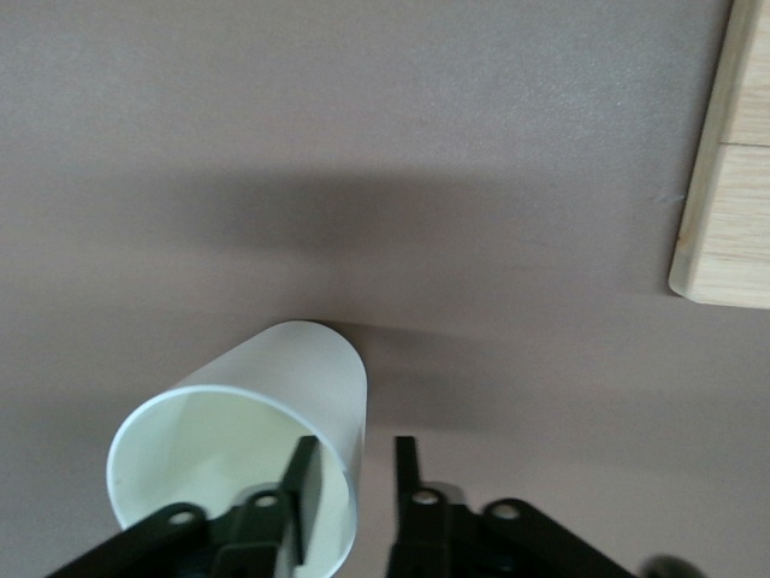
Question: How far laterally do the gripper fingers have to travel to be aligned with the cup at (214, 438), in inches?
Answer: From here, 2.3 inches left.

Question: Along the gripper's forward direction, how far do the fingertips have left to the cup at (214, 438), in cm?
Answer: About 2.0 centimeters along the axis.

